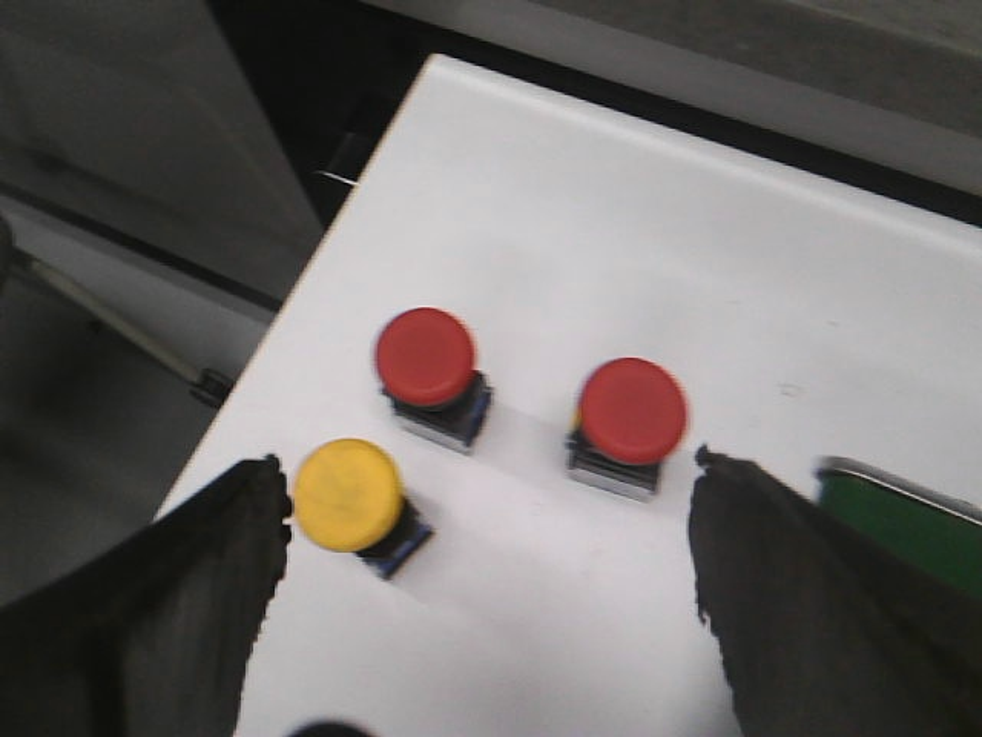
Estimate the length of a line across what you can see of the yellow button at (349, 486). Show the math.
Real size ≈ 3.7 cm
Edges: (349, 439), (349, 551)
Size in the image = 551 - 439 = 112 px
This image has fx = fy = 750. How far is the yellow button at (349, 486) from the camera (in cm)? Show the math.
Depth = focal length × real size / size in the image = 750 × 3.7 / 112 = 24.8 cm
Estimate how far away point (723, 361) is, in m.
0.345
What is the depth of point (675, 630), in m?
0.300
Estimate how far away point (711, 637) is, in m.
0.298
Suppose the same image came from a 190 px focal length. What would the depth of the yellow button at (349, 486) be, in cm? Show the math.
Depth = focal length × real size / size in the image = 190 × 3.7 / 112 = 6.3 cm
